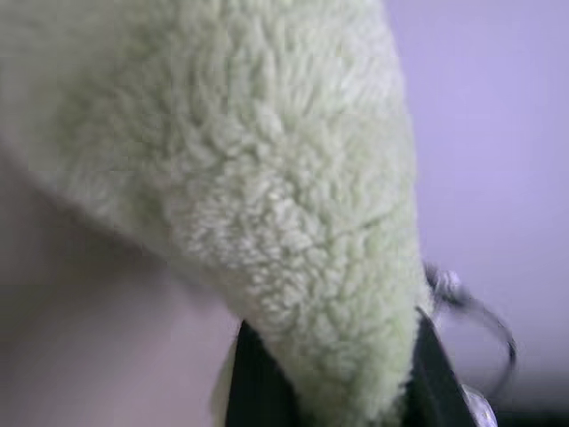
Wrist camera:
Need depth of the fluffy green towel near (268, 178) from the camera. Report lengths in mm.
54

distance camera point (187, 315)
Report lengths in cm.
12.4

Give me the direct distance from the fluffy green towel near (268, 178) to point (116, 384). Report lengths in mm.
122

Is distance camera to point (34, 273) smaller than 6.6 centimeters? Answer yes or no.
No

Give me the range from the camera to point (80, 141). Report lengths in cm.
6.3

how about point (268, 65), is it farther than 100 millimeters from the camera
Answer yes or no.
No

